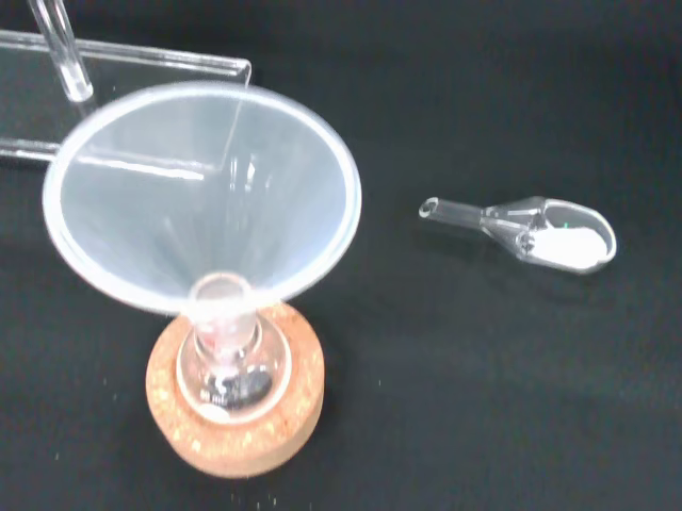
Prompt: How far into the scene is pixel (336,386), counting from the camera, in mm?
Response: About 320 millimeters

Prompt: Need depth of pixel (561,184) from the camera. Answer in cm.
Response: About 39.8 centimeters

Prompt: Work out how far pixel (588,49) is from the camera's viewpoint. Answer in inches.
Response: About 18.4 inches

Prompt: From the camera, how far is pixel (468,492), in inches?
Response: About 11.7 inches

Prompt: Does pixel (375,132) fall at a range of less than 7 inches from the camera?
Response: No

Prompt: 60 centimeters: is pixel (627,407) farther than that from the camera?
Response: No

